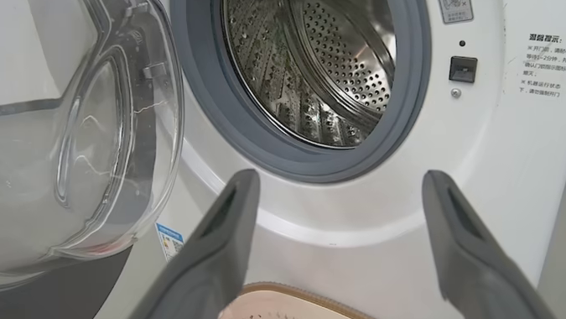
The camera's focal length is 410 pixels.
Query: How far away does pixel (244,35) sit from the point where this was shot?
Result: 24.3 in
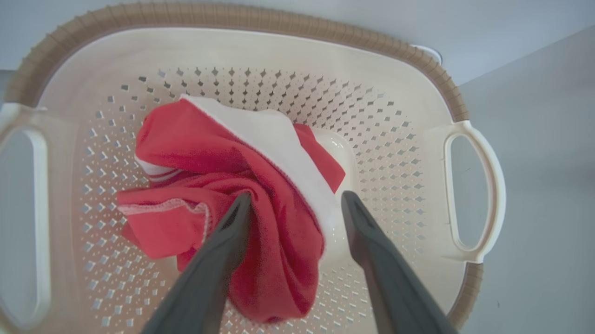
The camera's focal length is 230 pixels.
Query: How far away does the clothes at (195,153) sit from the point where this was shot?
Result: 5.0 in
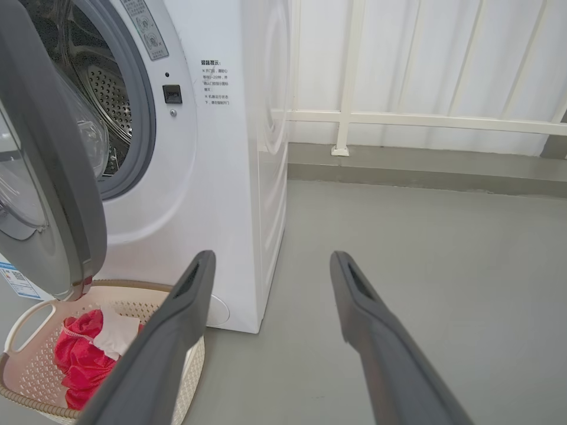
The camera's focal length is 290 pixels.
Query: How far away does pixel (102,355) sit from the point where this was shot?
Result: 16.2 in
